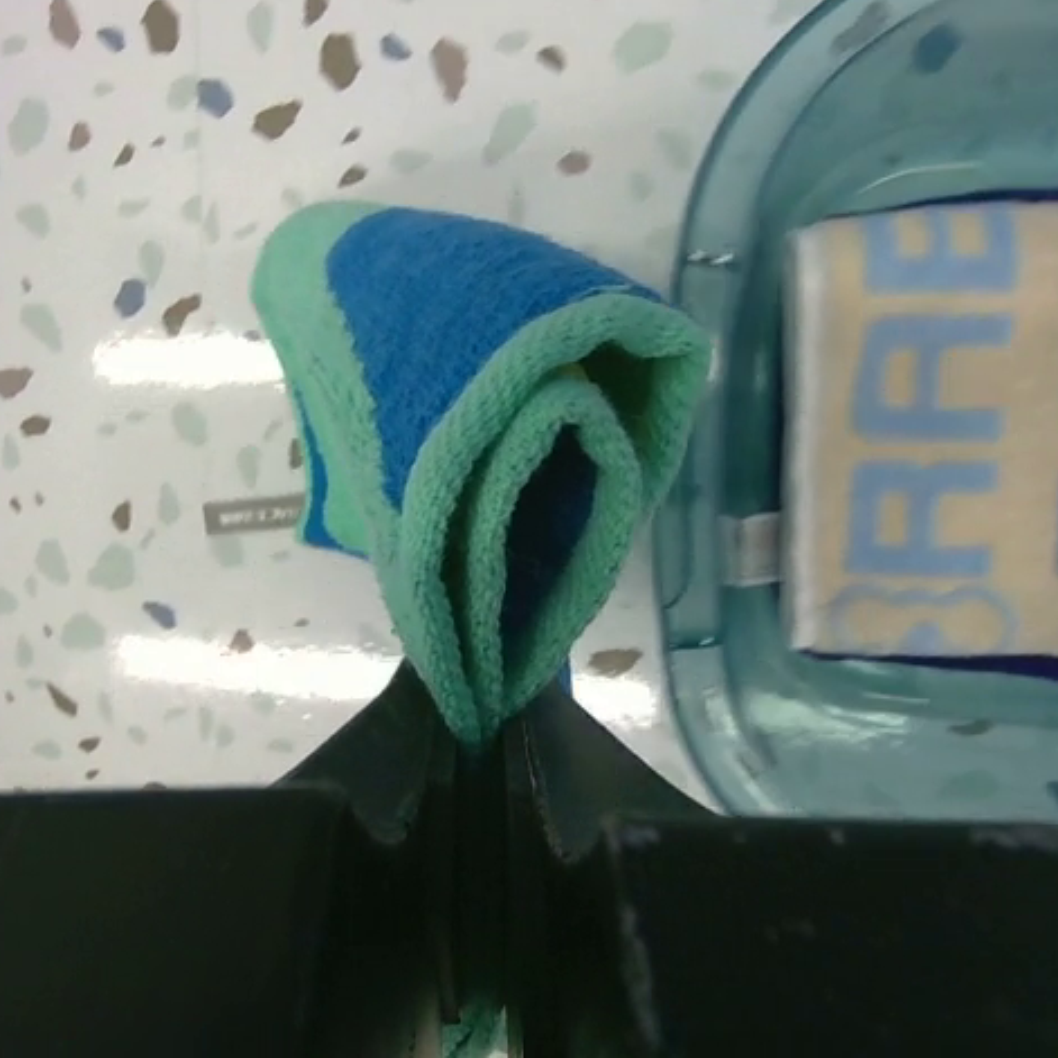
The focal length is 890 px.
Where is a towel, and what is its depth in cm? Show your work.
Pixel: (989, 490)
Opposite edges: (986, 203), (986, 654)
Apparent size = 654 − 203 = 451 px
Actual size ≈ 12.9 cm
Depth = focal length × actual size ÷ apparent size = 890 × 12.9 ÷ 451 = 25.5 cm
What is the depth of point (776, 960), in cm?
3.0
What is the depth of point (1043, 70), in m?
0.271
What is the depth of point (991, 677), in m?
0.302
